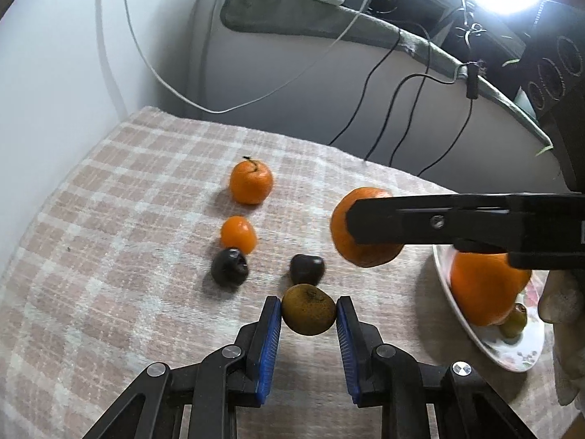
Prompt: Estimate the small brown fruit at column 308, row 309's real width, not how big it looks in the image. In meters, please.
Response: approximately 0.025m

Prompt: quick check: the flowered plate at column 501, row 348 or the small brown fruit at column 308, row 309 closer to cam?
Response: the small brown fruit

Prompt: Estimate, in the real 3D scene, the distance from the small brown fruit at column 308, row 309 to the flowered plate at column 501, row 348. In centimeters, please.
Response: approximately 19.4cm

